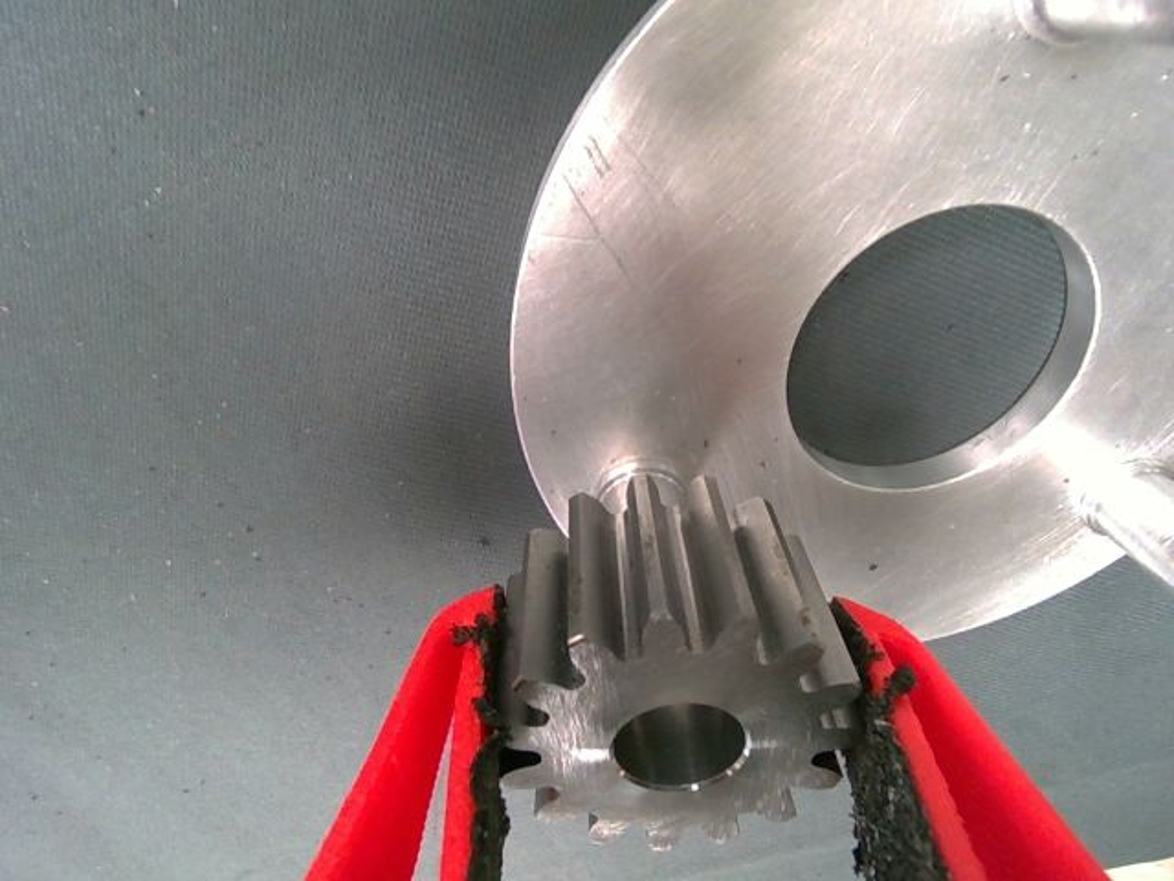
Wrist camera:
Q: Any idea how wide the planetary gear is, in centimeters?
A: 3.8
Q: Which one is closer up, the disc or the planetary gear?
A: planetary gear
